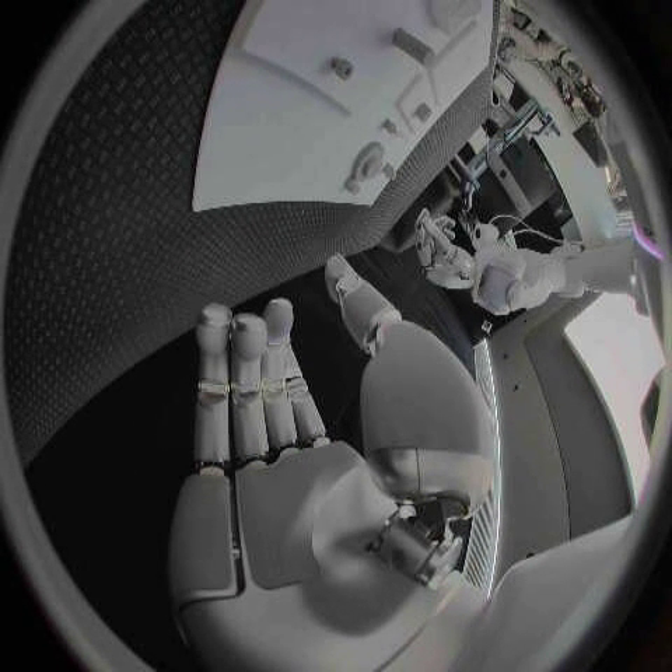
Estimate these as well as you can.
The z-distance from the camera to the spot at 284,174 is 16.5 centimetres.
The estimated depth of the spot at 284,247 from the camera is 28.4 centimetres.
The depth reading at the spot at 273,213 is 20.7 centimetres.
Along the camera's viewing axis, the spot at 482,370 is 232.8 centimetres out.
